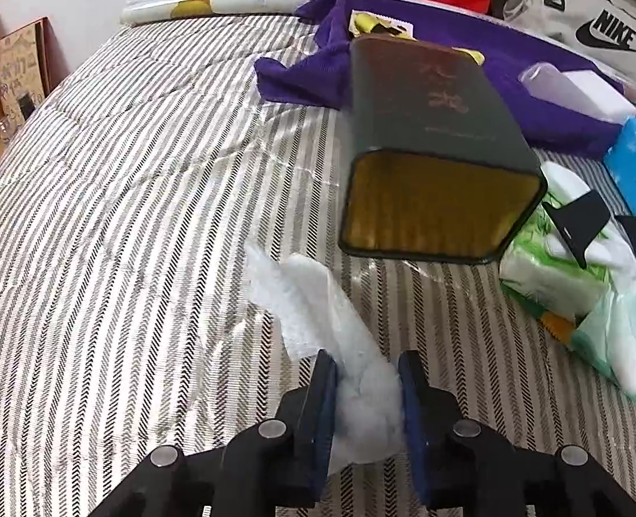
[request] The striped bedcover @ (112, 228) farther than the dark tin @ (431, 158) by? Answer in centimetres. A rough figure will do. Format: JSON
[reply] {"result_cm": 5}
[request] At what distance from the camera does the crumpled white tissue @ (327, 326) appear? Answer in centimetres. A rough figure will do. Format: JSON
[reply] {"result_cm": 13}
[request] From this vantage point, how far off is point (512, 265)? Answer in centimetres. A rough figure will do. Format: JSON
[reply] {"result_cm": 15}
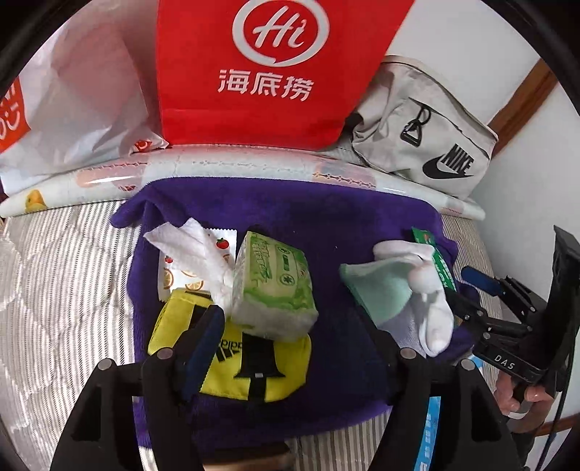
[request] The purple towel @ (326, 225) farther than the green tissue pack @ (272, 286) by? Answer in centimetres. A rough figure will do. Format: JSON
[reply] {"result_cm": 10}
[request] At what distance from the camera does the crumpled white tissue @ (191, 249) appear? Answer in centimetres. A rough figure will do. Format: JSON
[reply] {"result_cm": 16}
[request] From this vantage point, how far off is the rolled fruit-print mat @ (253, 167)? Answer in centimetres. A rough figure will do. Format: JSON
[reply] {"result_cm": 19}
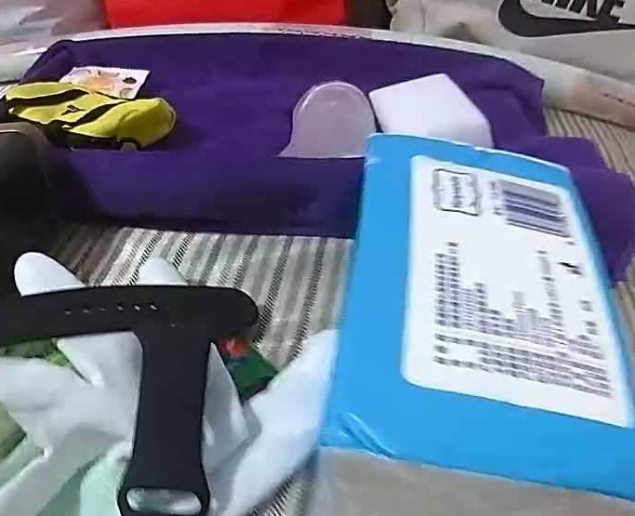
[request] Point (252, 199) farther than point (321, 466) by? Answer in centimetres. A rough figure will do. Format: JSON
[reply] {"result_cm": 14}
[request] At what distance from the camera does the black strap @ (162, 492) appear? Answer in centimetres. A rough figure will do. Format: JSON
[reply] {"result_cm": 15}
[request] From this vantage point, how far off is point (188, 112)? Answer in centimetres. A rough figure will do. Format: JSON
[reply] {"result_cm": 38}
